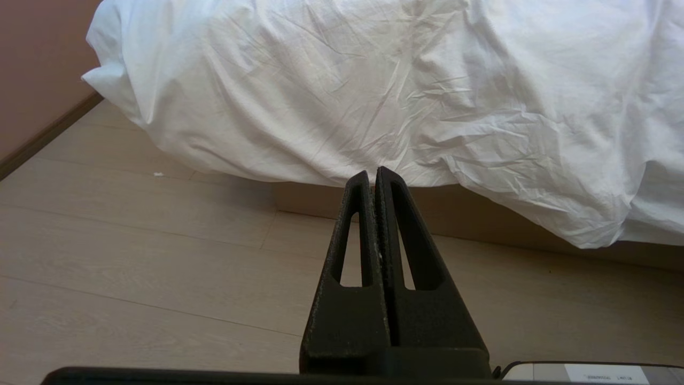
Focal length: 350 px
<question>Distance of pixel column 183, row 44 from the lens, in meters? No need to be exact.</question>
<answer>~0.55 m</answer>
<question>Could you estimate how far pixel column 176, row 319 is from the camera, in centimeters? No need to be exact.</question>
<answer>~78 cm</answer>
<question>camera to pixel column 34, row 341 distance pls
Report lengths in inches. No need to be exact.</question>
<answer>~29 in</answer>
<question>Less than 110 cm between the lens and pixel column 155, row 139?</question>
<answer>Yep</answer>
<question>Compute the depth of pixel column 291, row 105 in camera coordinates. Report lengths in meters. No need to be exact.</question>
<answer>~0.57 m</answer>
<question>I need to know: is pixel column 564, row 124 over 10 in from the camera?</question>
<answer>Yep</answer>
